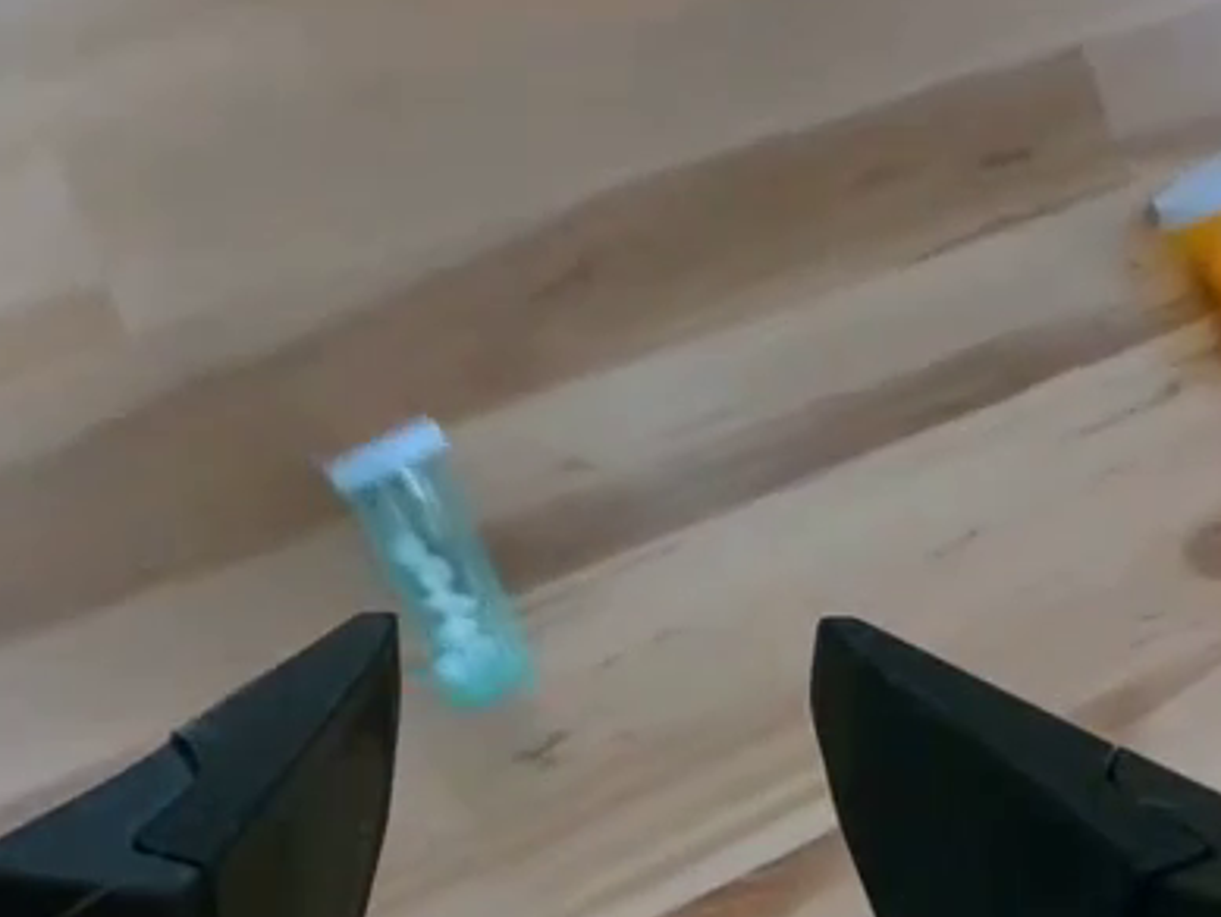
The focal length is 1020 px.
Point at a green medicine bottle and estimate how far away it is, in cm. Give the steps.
Pixel: (428, 557)
Endpoints: (377, 436), (506, 695)
Apparent size = √((506 − 377)² + (695 − 436)²) = 289 px
Physical size ≈ 7.2 cm
Distance = focal length × physical size / apparent size = 1020 × 7.2 / 289 = 25.4 cm
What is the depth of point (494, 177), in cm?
26.3
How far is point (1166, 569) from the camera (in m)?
0.30
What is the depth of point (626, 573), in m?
0.27
